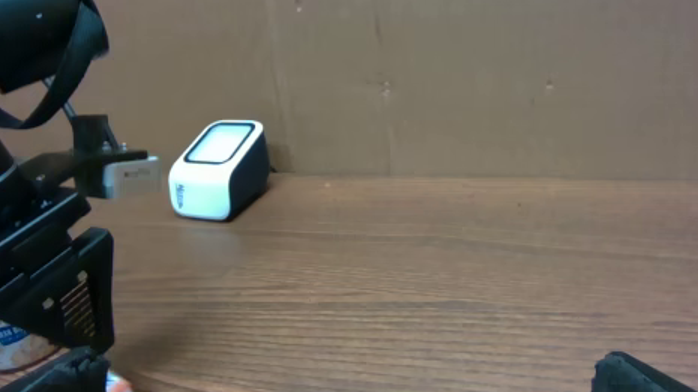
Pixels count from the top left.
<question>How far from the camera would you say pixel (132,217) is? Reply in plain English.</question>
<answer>That's 630 mm.</answer>
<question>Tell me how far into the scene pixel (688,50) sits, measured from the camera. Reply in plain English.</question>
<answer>486 mm or so.</answer>
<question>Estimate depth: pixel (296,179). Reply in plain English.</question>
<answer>Close to 678 mm.</answer>
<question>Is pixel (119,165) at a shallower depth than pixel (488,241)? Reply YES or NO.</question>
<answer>YES</answer>
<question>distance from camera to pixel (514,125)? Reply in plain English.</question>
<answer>Depth: 576 mm.</answer>
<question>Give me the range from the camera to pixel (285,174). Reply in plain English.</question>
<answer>Approximately 700 mm.</answer>
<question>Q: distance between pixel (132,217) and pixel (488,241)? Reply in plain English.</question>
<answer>Best guess: 442 mm.</answer>
